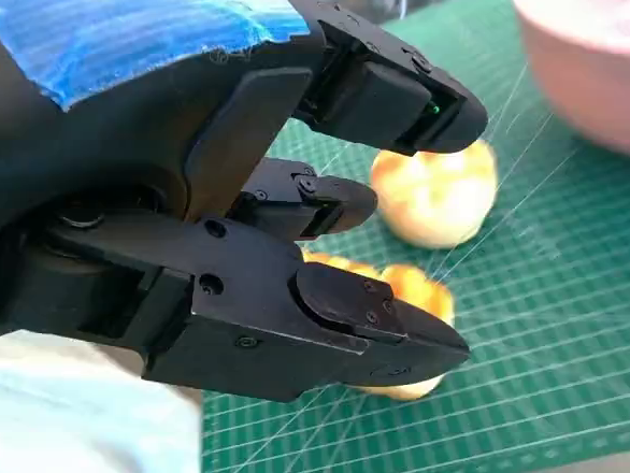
Give me the depth of point 398,203.
(A) 10.1 inches
(B) 5.7 inches
(C) 3.2 inches
(D) 1.8 inches
Answer:
(A)
Measure point 614,190 to point 80,278, straight line.
(A) 6.0 inches
(B) 22.4 inches
(C) 11.6 inches
(D) 3.1 inches
Answer:
(C)
How far does point 80,278 lie from the point of view of this shot?
(A) 10.1 inches
(B) 4.9 inches
(C) 2.3 inches
(D) 20.9 inches
Answer:
(C)
Estimate how far from the lens point 592,411 is.
(A) 7.5 inches
(B) 12.6 inches
Answer:
(A)
Camera distance of point 614,190?
(A) 10.2 inches
(B) 6.2 inches
(C) 16.8 inches
Answer:
(A)
So how far away from us is point 561,461 in this picture?
(A) 13.3 inches
(B) 3.9 inches
(C) 7.2 inches
(D) 2.1 inches
Answer:
(C)
